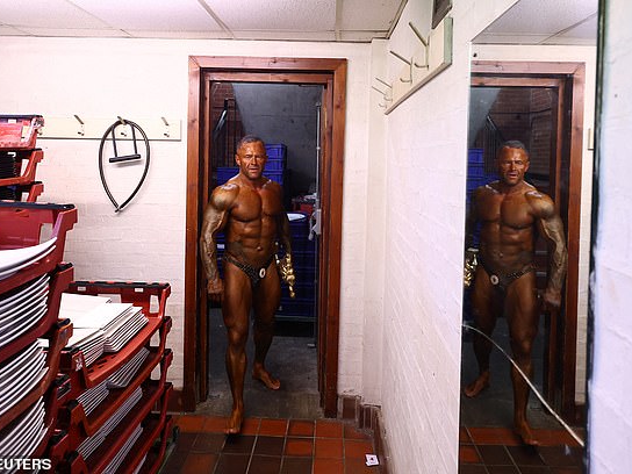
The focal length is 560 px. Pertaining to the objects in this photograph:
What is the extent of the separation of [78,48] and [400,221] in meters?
2.42

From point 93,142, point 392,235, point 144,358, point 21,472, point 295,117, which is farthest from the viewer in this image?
point 295,117

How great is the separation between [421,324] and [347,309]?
167 centimetres

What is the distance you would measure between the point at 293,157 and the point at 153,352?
3886 mm

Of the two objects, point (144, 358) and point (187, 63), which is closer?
point (144, 358)

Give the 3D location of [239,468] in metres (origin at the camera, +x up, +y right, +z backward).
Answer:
(-1.28, -0.42, -3.13)

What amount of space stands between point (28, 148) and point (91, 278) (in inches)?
45.2

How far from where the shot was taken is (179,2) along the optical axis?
9.45ft

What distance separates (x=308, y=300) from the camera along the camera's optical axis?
5297mm

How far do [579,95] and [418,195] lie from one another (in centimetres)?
140

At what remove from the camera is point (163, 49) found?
3.62m

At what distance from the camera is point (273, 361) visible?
4.67 meters

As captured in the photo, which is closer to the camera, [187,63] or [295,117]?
[187,63]

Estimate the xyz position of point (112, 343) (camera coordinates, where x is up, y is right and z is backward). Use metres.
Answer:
(-0.41, -0.79, -2.20)

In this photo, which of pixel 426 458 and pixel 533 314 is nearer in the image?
pixel 533 314

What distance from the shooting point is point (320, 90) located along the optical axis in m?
5.80

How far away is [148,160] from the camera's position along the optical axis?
3638mm

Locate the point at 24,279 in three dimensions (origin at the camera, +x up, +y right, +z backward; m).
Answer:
(-0.11, -0.76, -1.50)

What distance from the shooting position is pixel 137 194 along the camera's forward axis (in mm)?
3713

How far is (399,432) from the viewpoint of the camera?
102 inches

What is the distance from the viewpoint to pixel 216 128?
5774 mm

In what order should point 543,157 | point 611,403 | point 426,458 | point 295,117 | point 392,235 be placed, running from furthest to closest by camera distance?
point 295,117, point 392,235, point 426,458, point 543,157, point 611,403

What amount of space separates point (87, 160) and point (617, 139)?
356cm
